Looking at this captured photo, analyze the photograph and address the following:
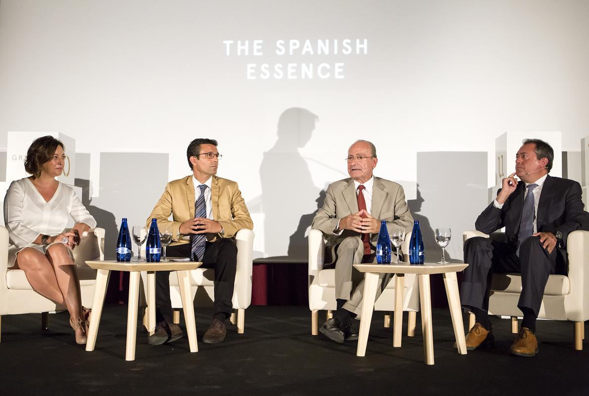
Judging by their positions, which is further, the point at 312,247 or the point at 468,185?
the point at 468,185

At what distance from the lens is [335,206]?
360 centimetres

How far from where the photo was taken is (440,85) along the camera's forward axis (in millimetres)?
4605

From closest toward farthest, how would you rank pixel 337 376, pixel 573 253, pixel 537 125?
pixel 337 376
pixel 573 253
pixel 537 125

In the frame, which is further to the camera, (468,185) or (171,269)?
(468,185)

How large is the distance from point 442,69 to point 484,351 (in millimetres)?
2540

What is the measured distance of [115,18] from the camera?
188 inches

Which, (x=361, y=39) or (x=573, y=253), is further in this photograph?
(x=361, y=39)

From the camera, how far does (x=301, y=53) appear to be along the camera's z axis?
4.69 metres

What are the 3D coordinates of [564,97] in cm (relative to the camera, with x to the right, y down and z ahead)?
(210, -78, 453)

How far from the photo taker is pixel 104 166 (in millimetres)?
4699

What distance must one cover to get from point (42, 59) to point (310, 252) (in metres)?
2.99

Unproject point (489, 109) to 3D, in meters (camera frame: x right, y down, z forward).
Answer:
(1.53, -0.70, 4.56)

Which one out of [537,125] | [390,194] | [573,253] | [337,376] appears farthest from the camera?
[537,125]

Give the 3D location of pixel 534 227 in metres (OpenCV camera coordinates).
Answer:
(1.35, 0.17, 3.26)

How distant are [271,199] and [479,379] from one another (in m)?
2.67

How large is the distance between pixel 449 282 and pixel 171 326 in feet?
4.64

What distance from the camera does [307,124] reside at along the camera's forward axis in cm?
465

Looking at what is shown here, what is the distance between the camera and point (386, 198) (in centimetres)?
354

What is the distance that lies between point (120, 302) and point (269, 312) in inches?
50.5

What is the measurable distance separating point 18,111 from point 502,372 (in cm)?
417

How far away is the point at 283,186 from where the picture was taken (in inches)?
183

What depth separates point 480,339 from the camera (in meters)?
2.84
